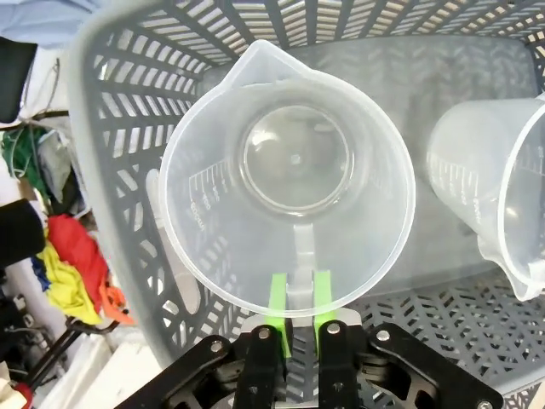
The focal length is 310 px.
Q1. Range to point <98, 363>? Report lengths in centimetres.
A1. Somewhere near 132.7 centimetres.

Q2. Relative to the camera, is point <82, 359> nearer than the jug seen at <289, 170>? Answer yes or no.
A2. no

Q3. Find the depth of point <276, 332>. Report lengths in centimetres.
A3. About 10.5 centimetres.

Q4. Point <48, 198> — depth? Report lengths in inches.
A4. Its depth is about 43.4 inches.

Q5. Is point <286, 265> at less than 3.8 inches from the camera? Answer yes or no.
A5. no

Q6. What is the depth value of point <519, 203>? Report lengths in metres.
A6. 0.208 metres from the camera.

